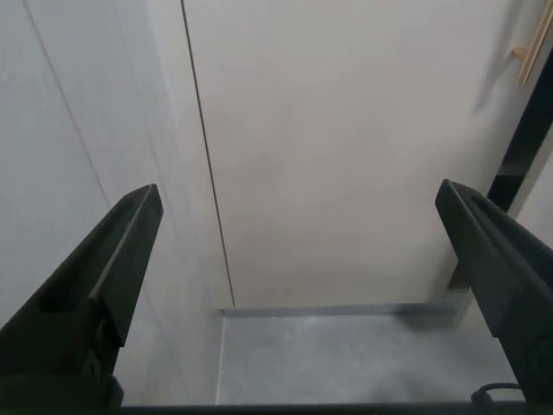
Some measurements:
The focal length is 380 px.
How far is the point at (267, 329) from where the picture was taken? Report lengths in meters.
0.794m
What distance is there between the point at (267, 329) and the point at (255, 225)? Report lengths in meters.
0.316m
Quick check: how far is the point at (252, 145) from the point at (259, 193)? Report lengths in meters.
0.079m
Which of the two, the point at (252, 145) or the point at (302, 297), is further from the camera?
The point at (302, 297)
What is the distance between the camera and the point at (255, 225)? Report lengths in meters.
0.579m
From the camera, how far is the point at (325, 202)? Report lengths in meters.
0.552m
